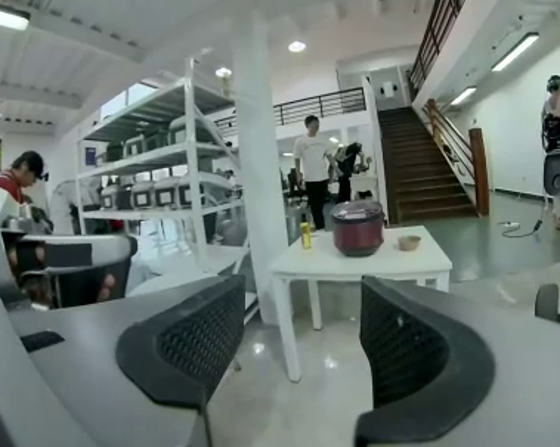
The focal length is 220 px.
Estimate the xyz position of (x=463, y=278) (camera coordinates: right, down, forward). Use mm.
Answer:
(1421, 508, 1473)

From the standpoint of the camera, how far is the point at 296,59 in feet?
21.737

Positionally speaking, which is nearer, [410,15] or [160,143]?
[160,143]

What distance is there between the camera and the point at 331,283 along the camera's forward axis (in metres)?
2.346

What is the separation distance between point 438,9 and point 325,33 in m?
5.017

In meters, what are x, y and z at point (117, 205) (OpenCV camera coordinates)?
(-1.641, -0.109, 2.022)

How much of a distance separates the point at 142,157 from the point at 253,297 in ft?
4.661

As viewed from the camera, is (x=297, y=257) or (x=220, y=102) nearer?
(x=297, y=257)

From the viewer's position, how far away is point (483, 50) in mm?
1792

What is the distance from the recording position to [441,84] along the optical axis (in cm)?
313.2

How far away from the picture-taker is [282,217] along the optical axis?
6.009 feet

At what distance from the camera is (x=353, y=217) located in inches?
36.65

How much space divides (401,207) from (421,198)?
0.401 m

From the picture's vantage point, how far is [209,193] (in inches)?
56.93

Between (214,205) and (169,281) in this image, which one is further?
(214,205)

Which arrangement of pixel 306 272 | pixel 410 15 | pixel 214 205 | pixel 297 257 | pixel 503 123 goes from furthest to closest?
pixel 410 15, pixel 503 123, pixel 214 205, pixel 297 257, pixel 306 272

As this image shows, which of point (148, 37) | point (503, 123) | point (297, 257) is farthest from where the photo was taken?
point (503, 123)

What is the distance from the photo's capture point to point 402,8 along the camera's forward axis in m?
4.347

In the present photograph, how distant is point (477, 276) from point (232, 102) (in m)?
2.473

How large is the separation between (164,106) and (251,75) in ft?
2.383

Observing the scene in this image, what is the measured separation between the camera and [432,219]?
296.9 centimetres

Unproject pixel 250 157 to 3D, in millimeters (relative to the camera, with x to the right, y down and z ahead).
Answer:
(-223, -483, 1586)

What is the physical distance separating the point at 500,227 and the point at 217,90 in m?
3.372
